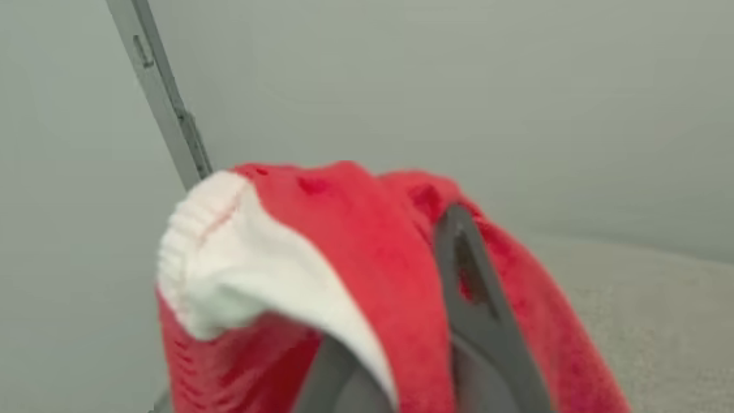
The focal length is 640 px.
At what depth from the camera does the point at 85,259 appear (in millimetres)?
613

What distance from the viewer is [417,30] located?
0.74 m

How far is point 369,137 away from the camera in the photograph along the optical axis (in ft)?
2.85

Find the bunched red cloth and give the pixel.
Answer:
[353,226]

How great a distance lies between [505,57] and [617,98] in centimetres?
13.2

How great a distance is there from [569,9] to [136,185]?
479 millimetres

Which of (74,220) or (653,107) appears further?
(653,107)

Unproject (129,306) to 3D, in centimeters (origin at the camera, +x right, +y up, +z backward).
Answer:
(-24.8, -10.5, -68.2)

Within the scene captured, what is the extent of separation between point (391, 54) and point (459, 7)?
0.363 ft

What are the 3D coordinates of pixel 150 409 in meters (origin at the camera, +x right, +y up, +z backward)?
(-0.250, -0.236, -0.755)

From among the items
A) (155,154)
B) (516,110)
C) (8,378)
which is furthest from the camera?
(516,110)

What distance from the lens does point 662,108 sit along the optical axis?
670mm

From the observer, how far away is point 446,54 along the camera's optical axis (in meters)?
0.74

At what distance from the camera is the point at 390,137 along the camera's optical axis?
85.2 cm

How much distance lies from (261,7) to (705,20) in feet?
1.69

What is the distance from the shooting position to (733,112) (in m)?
0.64

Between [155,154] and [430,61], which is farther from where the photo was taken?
[430,61]

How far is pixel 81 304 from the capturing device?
2.044 ft
